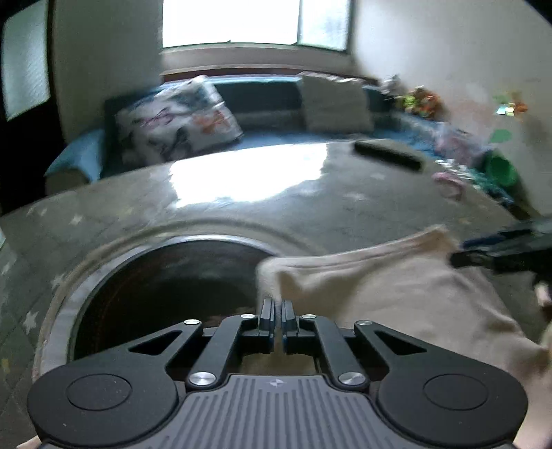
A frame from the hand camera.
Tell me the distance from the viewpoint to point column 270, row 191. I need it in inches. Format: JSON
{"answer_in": 13.9}
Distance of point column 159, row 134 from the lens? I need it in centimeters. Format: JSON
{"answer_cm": 114.5}
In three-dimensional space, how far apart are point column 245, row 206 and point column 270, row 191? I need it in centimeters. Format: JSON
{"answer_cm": 5.1}
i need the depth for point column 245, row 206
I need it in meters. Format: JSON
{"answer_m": 0.323}
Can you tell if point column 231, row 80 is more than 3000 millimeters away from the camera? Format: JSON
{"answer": false}
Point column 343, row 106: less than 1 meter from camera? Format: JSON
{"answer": false}
